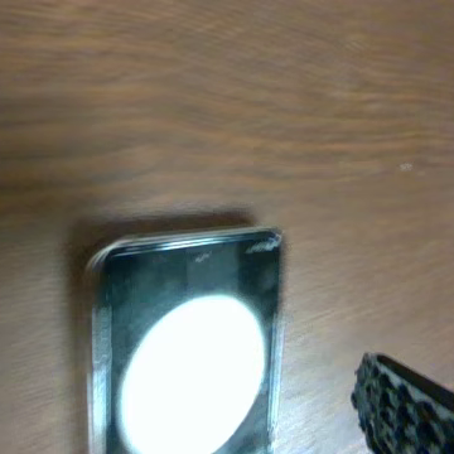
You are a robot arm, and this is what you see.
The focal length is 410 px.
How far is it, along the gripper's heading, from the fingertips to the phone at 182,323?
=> 2.9 centimeters
